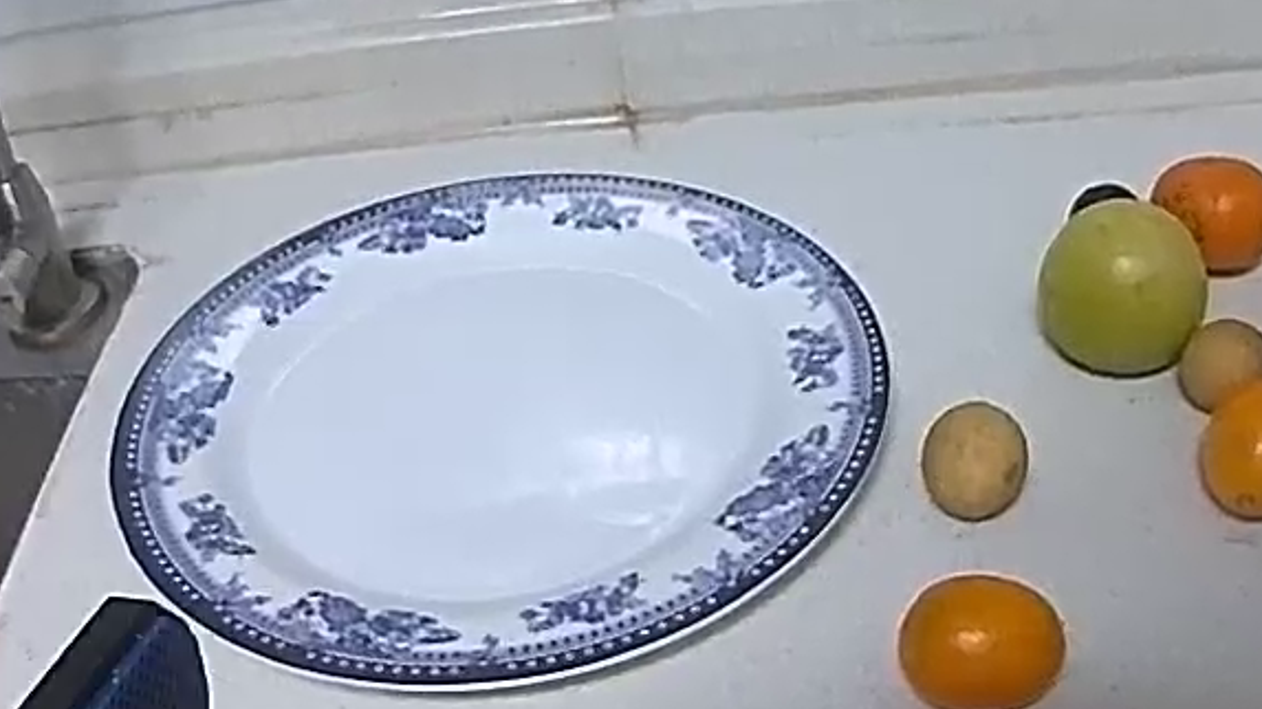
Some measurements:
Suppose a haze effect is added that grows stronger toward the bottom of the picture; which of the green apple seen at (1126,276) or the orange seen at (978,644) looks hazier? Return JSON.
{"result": "the orange"}

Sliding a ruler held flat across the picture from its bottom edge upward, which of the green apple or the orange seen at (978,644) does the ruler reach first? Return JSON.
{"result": "the orange"}

